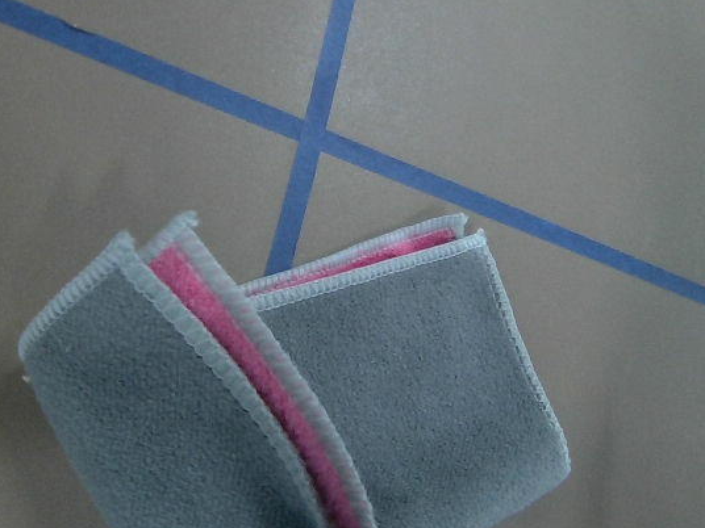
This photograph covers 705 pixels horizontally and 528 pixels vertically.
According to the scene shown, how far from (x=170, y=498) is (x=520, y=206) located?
0.200 meters

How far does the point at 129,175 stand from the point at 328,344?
0.314ft

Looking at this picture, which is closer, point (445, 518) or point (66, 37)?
point (66, 37)

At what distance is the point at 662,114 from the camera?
351 millimetres

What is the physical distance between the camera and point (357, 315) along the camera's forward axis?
0.780 ft

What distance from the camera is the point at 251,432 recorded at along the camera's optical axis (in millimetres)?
192

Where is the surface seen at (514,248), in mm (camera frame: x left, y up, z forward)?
(-76, 7, 291)

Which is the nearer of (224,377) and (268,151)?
(224,377)

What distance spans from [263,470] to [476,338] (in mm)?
110

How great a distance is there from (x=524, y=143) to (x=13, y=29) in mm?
226

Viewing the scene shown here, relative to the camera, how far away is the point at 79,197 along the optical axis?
20.7cm

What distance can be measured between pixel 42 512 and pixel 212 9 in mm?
192

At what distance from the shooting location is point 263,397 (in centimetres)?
18.7

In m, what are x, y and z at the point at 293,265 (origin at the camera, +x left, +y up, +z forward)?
(0.023, -0.001, 0.238)

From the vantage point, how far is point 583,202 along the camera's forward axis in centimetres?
31.4

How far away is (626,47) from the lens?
1.139 ft

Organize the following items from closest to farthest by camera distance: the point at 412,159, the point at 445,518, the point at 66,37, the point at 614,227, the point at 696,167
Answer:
the point at 66,37 → the point at 445,518 → the point at 412,159 → the point at 614,227 → the point at 696,167

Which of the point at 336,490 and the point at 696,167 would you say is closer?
the point at 336,490

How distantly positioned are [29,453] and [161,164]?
4.20 inches

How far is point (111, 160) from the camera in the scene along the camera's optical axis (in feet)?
0.704

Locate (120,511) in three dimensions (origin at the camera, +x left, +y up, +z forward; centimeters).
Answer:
(7.4, -7.9, 19.4)

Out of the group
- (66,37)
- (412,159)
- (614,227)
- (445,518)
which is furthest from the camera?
(614,227)

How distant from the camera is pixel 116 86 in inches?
8.68
